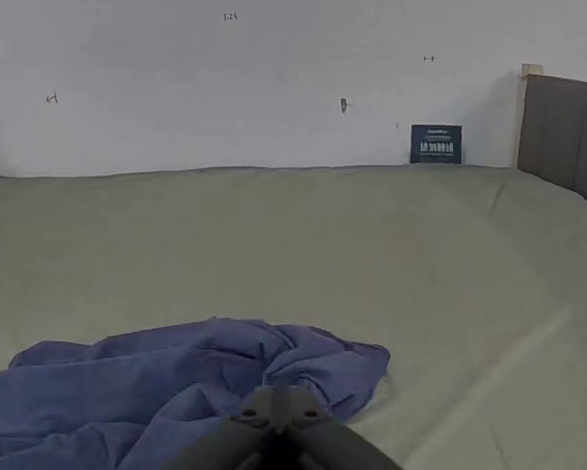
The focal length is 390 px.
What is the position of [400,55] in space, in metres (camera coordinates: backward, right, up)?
(-1.094, 0.330, 0.546)

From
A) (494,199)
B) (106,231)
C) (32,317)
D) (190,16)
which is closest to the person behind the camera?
(32,317)

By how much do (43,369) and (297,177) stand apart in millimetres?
830

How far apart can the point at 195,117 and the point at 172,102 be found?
0.085 m

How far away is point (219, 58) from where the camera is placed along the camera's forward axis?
109.1 centimetres

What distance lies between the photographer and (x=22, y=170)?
121.2 cm

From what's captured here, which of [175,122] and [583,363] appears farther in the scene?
[175,122]

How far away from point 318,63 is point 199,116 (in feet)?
1.316

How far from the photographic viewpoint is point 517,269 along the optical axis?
1.876ft

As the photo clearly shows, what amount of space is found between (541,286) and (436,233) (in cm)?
23.6

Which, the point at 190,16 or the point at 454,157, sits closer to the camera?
the point at 190,16

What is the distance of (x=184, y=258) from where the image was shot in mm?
645

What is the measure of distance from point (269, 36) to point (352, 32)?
0.249 meters

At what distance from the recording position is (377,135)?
1.198 metres

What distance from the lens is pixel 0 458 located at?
246mm

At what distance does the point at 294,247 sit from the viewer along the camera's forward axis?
68.1cm

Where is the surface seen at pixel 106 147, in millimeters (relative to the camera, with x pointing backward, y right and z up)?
(-1191, -623, 287)

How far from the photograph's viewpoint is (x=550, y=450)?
0.291 m

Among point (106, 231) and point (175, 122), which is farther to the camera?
point (175, 122)

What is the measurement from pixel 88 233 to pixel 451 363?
2.280 feet

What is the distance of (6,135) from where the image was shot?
1158mm

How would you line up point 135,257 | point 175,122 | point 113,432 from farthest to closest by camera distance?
point 175,122 → point 135,257 → point 113,432

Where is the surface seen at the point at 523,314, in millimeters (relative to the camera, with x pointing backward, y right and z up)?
(-470, 313, -111)
